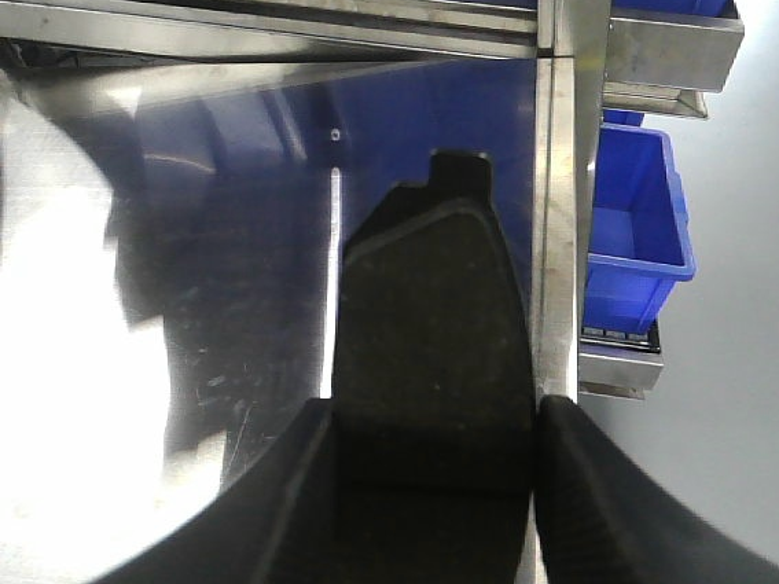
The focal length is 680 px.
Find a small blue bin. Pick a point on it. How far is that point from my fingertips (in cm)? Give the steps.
Where the fingertips would meet: pixel (439, 446), depth ≈ 12.0 cm
Small blue bin: pixel (639, 243), depth ≈ 127.2 cm
Forward = object depth - fingertip depth = 127.2 - 12.0 = 115.2 cm
Right of the fingertips ≈ 37.4 cm
Down from the fingertips ≈ -9.2 cm
Distance = √(forward² + right² + down²) = √(115.2² + 37.4² + (-9.2)²) = 121.5 cm
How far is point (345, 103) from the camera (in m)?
0.59
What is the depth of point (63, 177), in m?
0.55
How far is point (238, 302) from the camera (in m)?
0.45
